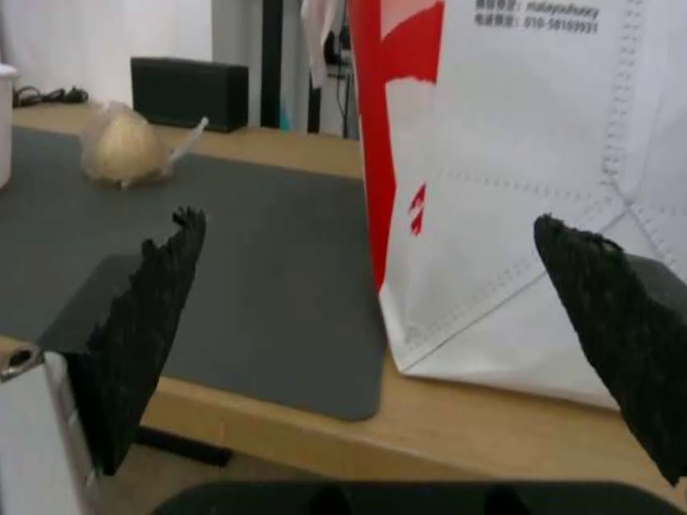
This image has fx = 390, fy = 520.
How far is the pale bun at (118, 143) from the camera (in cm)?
50.6
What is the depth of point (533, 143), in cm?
19.7
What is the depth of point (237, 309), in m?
0.275
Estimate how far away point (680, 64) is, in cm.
17.8
